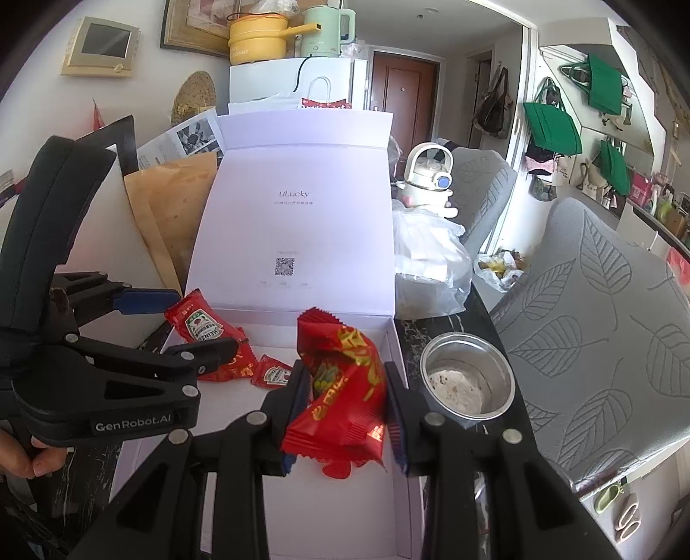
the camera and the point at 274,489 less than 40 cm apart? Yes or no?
Yes.
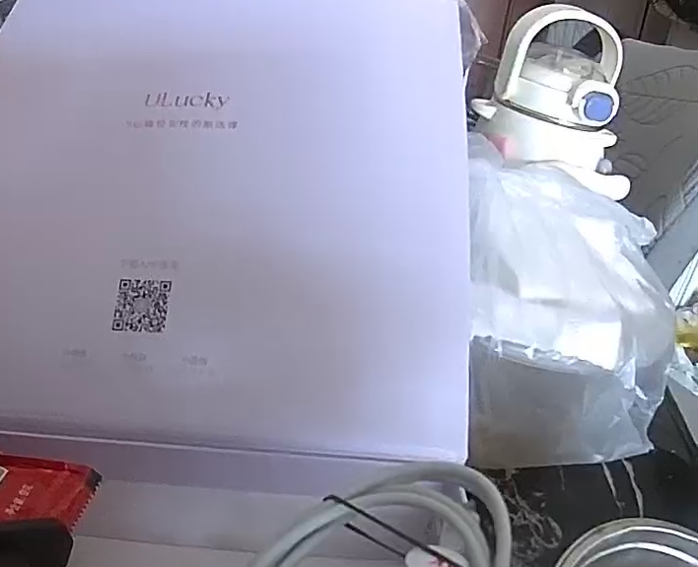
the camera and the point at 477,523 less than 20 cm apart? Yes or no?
Yes.
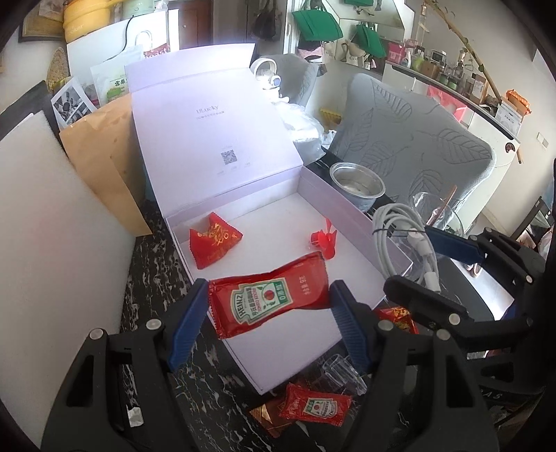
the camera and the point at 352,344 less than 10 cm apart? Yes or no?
Yes.
